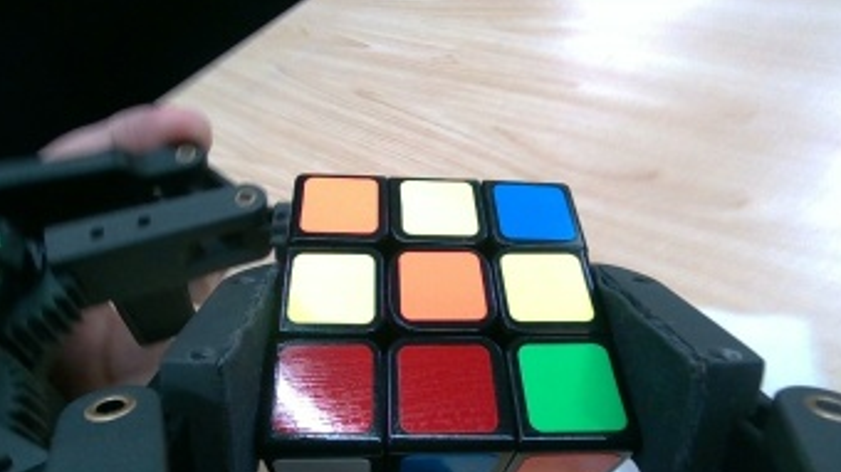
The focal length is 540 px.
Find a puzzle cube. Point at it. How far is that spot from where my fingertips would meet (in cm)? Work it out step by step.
Where the fingertips would meet: at (431, 300), depth: about 11.2 cm
Puzzle cube: at (441, 307), depth: about 8.7 cm
Forward = object depth - fingertip depth = 8.7 - 11.2 = -2.5 cm
Right of the fingertips: about 0.0 cm
Down from the fingertips: about 0.0 cm
Distance = sqrt(forward^2 + right^2 + down^2) = sqrt((-2.5)^2 + 0.0^2 + 0.0^2) = 2.5 cm
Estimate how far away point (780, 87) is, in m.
0.298
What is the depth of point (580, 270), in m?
0.095
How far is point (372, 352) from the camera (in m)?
0.083
